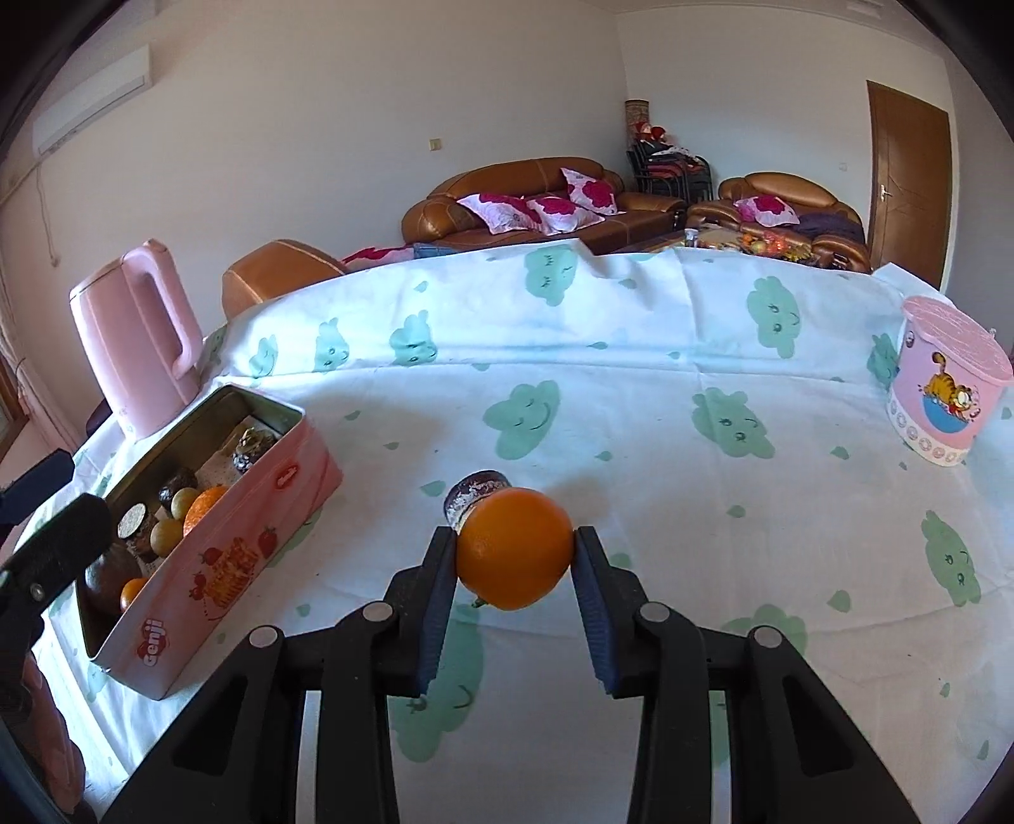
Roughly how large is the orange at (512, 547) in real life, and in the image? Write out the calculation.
Actual size ≈ 3.6 cm
Endpoints: (478, 595), (549, 497)
Apparent size = sqrt((549 - 478)^2 + (595 - 497)^2) = 121 px
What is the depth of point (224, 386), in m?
0.251
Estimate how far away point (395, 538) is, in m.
0.179
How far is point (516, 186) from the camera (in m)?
2.262
